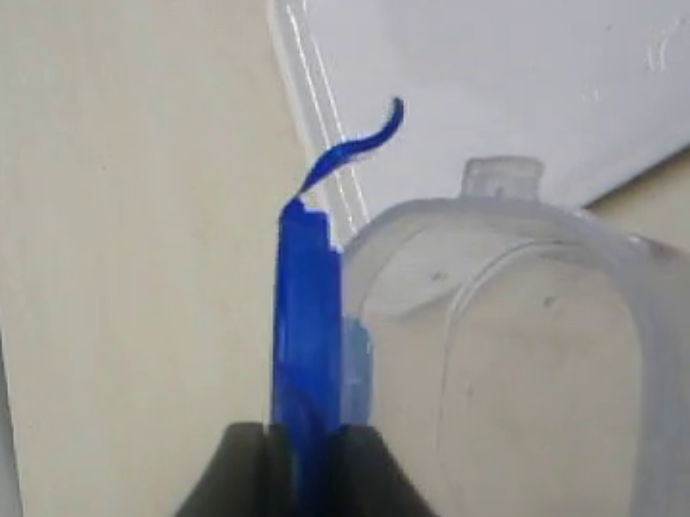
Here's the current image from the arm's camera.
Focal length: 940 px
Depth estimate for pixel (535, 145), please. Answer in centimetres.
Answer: about 36.2 cm
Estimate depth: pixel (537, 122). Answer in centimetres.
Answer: about 36.2 cm
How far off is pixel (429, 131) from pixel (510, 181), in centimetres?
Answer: about 5.0 cm
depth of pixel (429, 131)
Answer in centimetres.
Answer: about 40.0 cm
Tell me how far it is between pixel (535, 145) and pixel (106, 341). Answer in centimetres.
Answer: about 31.9 cm
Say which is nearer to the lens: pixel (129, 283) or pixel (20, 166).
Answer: pixel (129, 283)
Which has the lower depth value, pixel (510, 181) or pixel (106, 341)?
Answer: pixel (510, 181)
